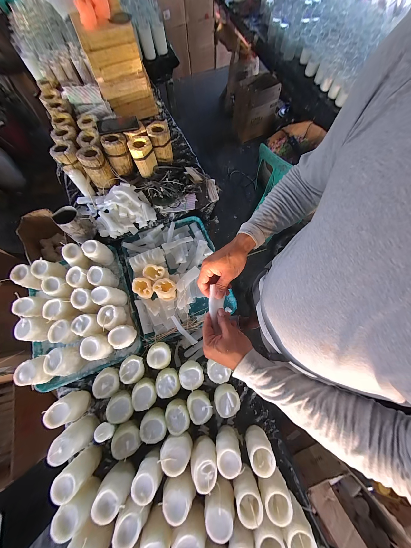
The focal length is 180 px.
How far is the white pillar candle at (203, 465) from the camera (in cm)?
45.9
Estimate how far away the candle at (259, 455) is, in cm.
46.1
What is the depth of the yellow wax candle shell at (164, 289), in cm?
61.2
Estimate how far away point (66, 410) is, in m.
0.472
